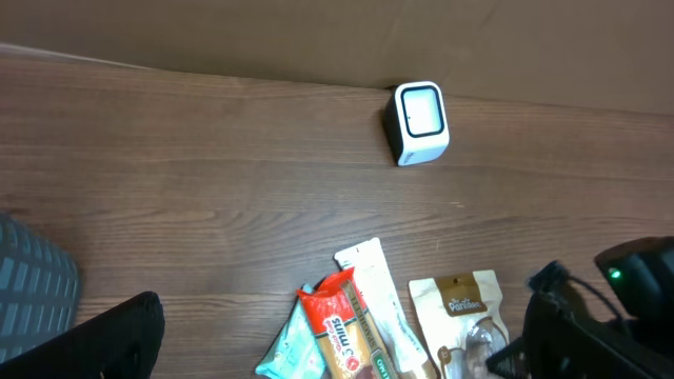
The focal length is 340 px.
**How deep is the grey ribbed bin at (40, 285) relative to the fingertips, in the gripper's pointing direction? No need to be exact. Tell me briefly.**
Approximately 20 cm.

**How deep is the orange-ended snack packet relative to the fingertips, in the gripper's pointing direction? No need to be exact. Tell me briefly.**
Approximately 27 cm.

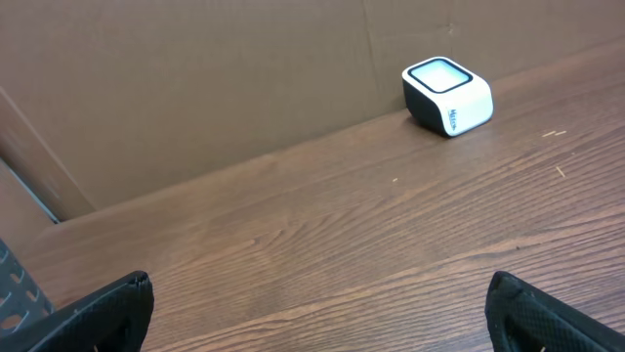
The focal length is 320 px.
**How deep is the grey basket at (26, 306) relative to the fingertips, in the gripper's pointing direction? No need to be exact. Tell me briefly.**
Approximately 11 cm.

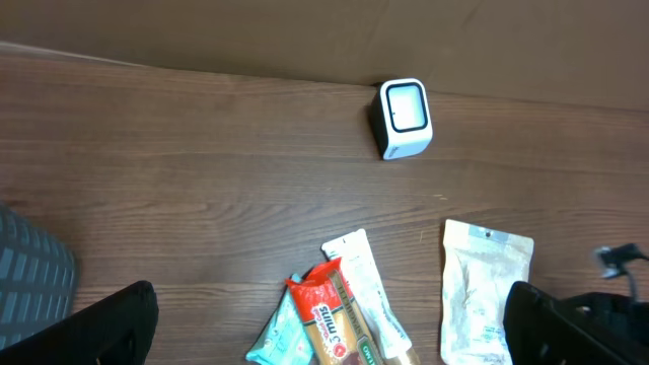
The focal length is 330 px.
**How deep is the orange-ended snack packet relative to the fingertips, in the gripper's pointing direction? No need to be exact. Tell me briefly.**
Approximately 27 cm.

